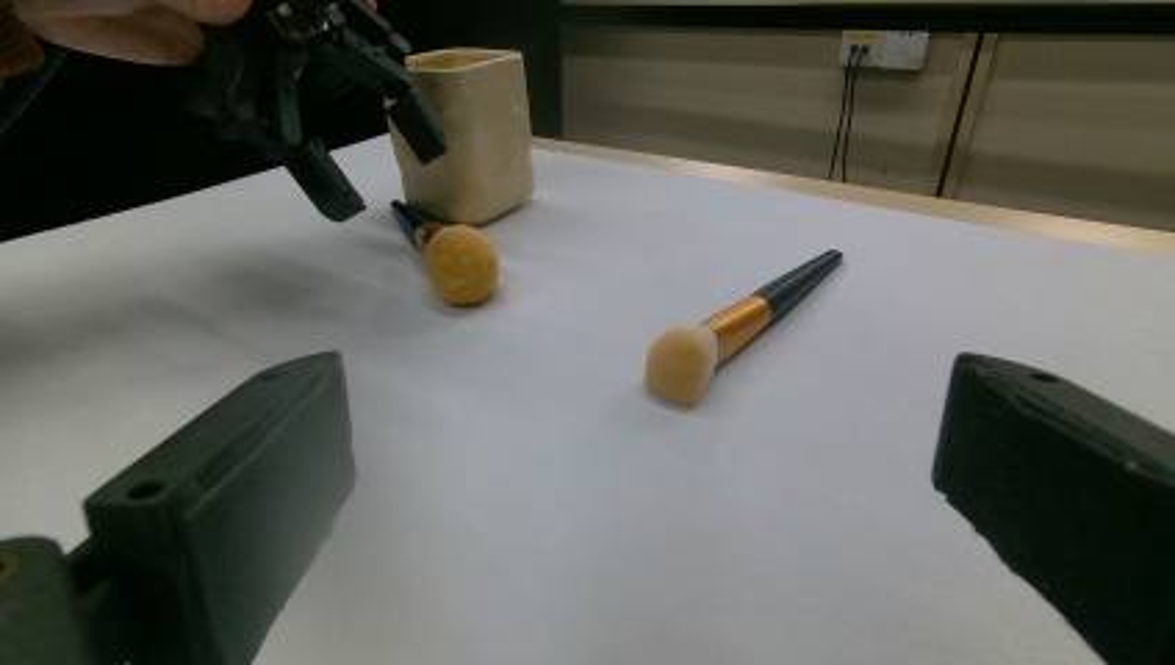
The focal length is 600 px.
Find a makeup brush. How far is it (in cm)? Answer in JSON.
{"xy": [458, 247], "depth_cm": 32.8}
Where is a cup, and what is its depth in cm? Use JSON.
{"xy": [472, 187], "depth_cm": 42.0}
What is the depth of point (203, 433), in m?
0.07
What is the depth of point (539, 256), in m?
0.39
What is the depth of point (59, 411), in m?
0.28
